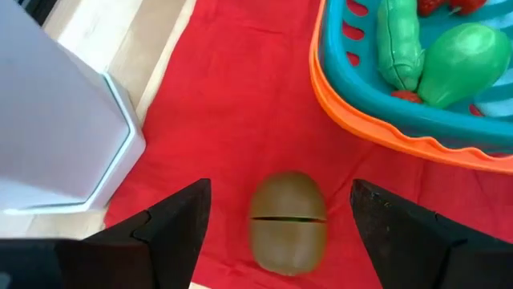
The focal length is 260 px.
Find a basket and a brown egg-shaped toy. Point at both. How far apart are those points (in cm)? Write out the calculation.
Basket: at (470, 135), depth: about 11.4 cm
Brown egg-shaped toy: at (287, 215), depth: about 14.9 cm
Difference across the image: about 8.9 cm
Depth difference = 14.9 - 11.4 = 3.5 cm
Total distance = sqrt(difference across the image^2 + depth difference^2) = sqrt(8.9^2 + 3.5^2) = 9.6 cm
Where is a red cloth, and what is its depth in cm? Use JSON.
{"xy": [239, 127], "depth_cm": 21.1}
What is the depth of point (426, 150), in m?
0.121
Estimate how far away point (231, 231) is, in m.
0.189
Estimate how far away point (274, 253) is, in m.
0.146
